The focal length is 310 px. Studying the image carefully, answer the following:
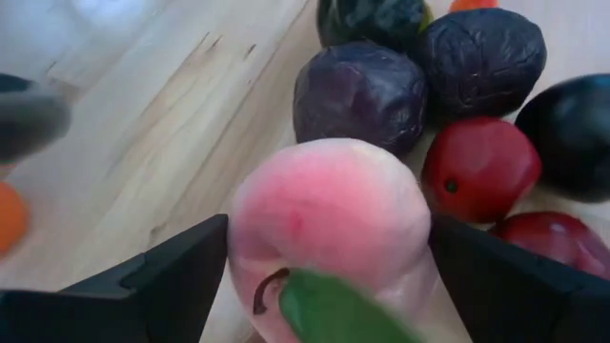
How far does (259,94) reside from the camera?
0.194m

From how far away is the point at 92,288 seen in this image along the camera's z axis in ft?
0.187

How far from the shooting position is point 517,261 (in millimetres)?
71

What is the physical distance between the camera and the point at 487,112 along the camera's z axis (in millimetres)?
151

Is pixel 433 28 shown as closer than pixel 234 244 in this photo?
No

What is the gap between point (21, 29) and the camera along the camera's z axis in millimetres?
226

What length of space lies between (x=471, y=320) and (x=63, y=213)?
0.191 meters

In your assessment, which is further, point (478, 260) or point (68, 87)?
point (68, 87)

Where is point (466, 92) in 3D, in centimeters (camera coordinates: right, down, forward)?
(7.6, -3.9, 14.6)

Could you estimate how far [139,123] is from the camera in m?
0.186

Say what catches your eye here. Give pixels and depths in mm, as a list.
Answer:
- pale pink fruit (329, 219): 89 mm

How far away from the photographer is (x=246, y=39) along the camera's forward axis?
217 millimetres

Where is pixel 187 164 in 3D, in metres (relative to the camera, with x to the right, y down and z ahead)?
(-0.067, -0.006, 0.173)

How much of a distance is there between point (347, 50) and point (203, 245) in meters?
0.102

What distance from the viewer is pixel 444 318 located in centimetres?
13.6

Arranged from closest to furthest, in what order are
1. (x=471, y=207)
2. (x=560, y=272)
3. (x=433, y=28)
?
(x=560, y=272), (x=471, y=207), (x=433, y=28)

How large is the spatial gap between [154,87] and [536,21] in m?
0.270

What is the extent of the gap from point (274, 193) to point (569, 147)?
12.5 centimetres
